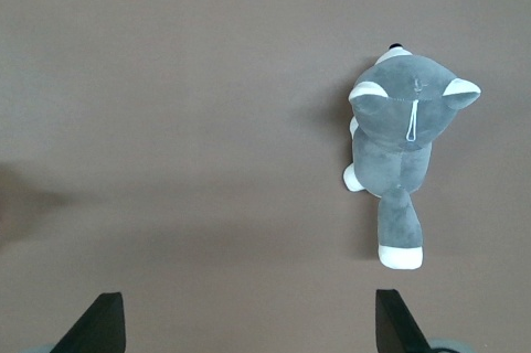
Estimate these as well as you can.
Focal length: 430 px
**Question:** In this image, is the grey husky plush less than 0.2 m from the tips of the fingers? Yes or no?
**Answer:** No.

